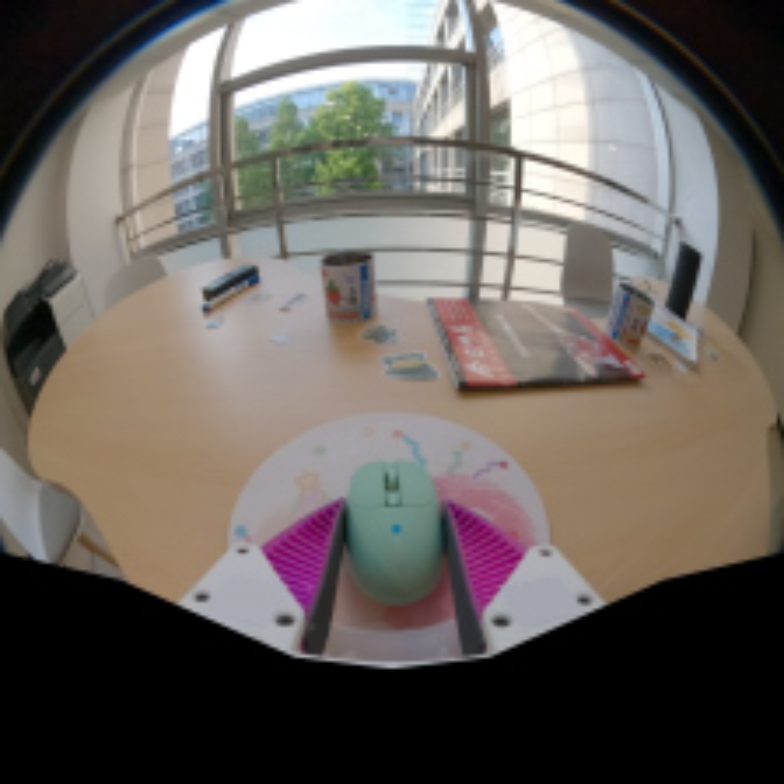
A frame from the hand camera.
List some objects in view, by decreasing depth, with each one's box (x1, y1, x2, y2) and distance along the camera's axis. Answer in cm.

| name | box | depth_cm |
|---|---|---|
| white chair | [560, 224, 612, 318] | 116.9 |
| sticker | [360, 326, 399, 343] | 38.4 |
| tin can | [322, 252, 374, 322] | 36.4 |
| red and black book | [427, 298, 644, 388] | 35.2 |
| tin can | [606, 284, 654, 350] | 35.0 |
| sticker | [382, 354, 441, 382] | 33.5 |
| round mouse pad | [228, 413, 550, 630] | 22.8 |

